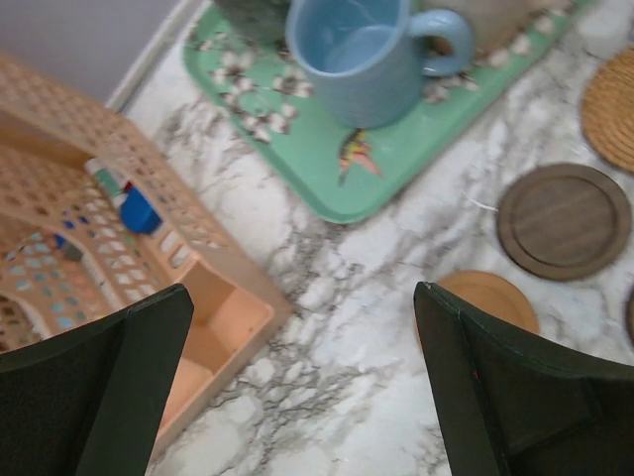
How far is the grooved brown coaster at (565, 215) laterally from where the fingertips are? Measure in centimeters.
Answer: 19.2 to the right
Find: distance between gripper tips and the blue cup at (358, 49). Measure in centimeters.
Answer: 29.5
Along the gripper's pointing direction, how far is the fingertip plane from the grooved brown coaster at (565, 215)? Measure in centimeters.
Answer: 11.8
